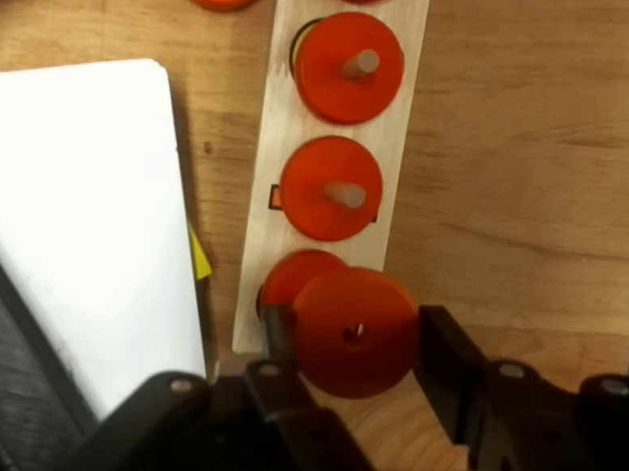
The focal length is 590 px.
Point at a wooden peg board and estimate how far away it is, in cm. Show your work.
Location: (306, 0)
Edge pixels: (258, 153), (399, 171)
Span in pixels = √((399 − 258)² + (171 − 153)²) = 142 px
Physical span ≈ 5.3 cm
Depth = focal length × physical span / span in pixels = 590 × 5.3 / 142 = 22.0 cm
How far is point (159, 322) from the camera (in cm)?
20.7
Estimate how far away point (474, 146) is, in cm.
22.9
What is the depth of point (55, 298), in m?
0.20
